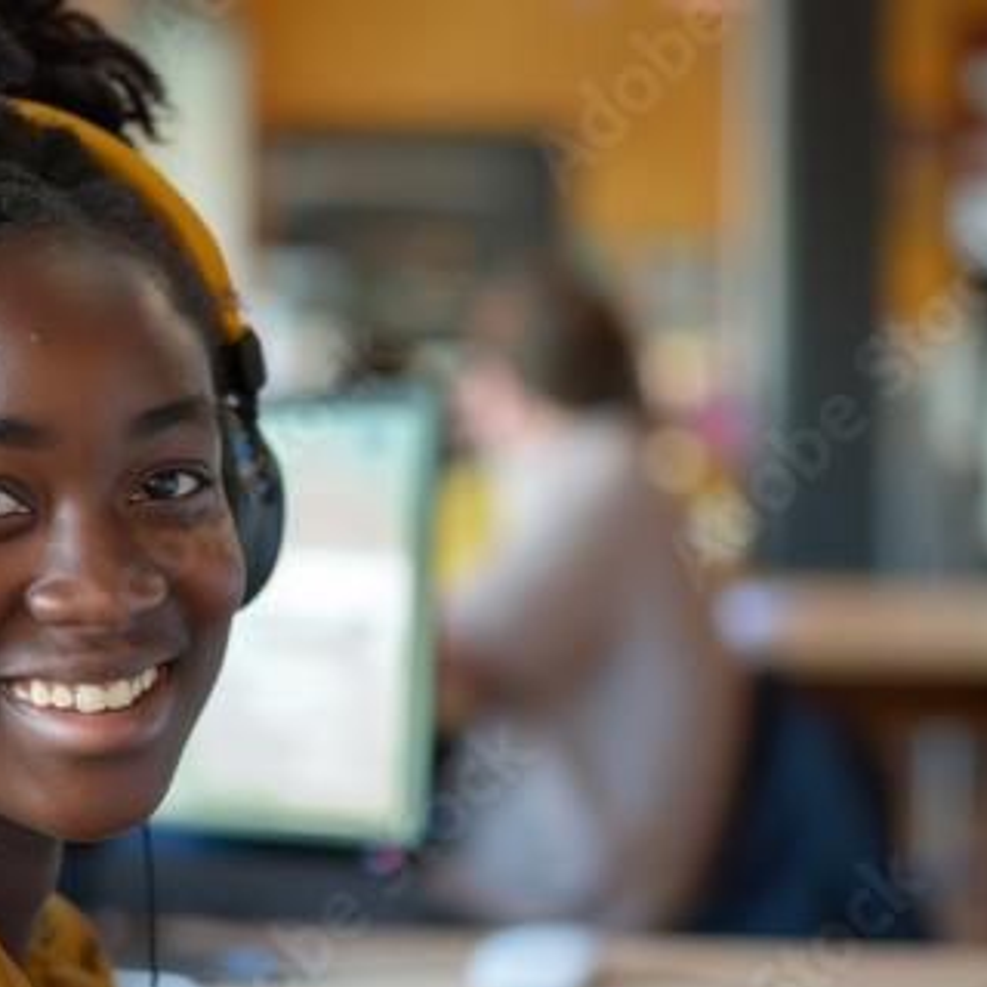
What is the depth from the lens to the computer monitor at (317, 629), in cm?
185.4
